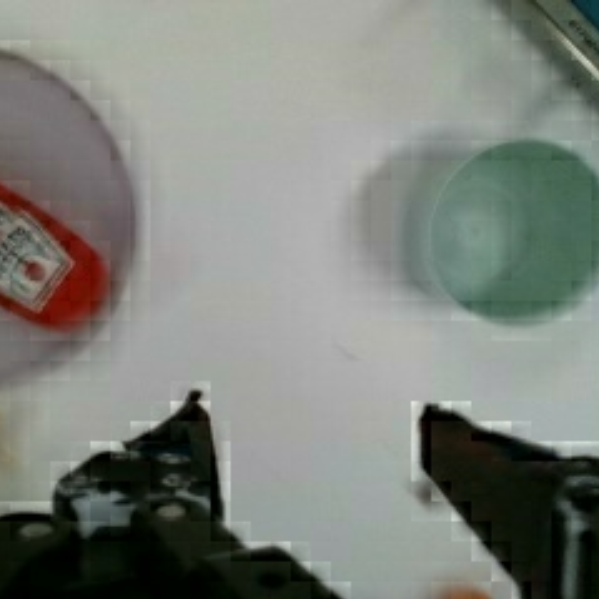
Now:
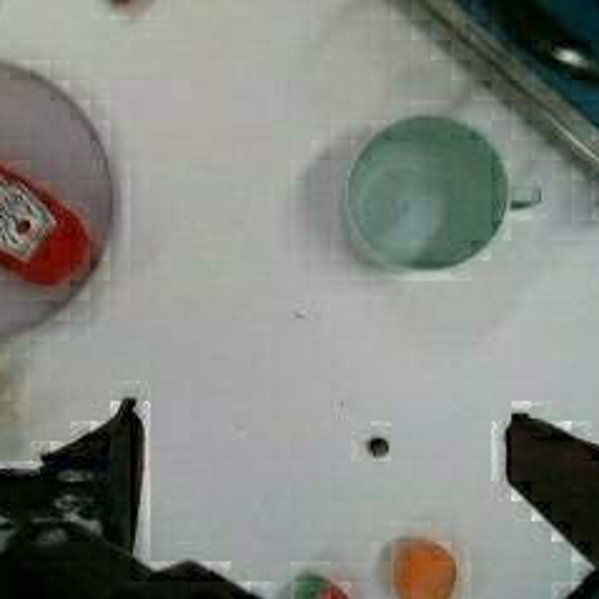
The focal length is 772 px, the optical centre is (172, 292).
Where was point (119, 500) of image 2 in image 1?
on the gripper
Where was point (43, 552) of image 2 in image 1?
on the gripper
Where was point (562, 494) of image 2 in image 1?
on the gripper
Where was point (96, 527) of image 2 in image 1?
on the gripper
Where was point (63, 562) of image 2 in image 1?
on the gripper
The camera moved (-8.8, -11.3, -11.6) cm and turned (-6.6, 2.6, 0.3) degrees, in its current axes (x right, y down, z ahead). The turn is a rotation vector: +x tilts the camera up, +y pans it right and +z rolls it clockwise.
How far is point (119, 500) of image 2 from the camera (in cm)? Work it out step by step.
Match in image 1: it moves with the camera, so can't triangulate
Estimated depth ≈ 11.7 cm
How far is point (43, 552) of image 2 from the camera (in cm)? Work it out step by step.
Match in image 1: it moves with the camera, so can't triangulate
Estimated depth ≈ 9.8 cm
